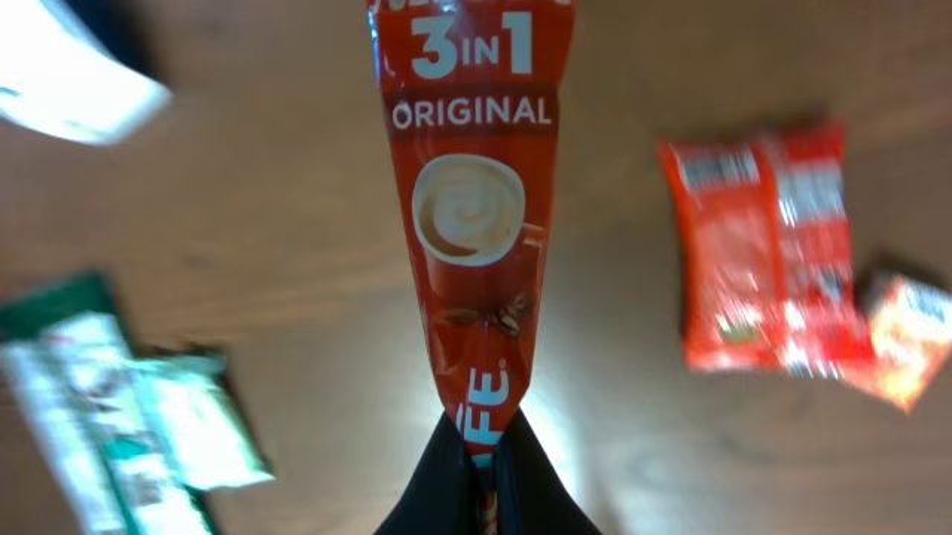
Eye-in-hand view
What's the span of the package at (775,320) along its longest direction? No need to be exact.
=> 16 cm
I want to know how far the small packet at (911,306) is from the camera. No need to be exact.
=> 31 cm
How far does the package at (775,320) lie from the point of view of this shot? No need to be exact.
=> 32 cm
